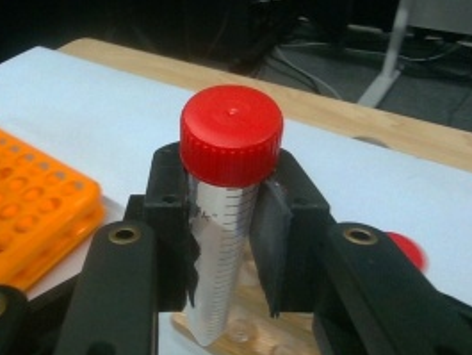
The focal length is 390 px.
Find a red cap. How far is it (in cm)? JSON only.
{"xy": [232, 120], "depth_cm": 6.6}
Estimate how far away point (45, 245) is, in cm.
27.9
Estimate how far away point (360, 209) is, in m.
0.33
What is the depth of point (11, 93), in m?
0.55
